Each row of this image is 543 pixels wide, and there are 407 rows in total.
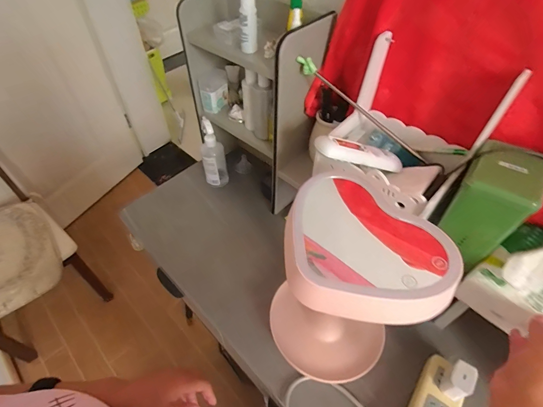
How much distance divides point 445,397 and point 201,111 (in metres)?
0.709

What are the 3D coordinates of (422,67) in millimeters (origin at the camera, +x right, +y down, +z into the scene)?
(204, -186, 439)

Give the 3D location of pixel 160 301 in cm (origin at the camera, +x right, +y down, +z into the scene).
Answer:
(-55.7, 48.3, 148.4)

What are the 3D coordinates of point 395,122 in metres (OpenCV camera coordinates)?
(0.195, -0.129, 0.509)

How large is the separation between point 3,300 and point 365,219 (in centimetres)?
112.8

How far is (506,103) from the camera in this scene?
382 mm

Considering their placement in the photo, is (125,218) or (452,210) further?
(125,218)

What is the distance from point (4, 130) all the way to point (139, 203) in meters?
0.976

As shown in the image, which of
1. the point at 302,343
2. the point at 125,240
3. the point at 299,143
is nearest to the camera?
the point at 302,343

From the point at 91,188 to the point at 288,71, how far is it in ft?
4.972

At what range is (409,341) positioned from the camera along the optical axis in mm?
552

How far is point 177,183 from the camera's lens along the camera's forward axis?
2.635ft

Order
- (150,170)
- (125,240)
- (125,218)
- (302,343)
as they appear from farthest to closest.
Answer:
(150,170)
(125,240)
(125,218)
(302,343)

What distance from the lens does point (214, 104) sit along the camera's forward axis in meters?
0.679

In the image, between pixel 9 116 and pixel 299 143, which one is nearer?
pixel 299 143

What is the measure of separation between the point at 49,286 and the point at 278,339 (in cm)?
89.9

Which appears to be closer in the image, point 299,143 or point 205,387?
point 205,387

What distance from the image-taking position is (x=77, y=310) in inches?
52.20

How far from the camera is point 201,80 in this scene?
67.4 cm

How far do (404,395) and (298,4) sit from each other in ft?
2.099

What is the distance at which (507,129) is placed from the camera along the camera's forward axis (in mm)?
420

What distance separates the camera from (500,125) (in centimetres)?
42.3

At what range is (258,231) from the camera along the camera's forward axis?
0.784 m
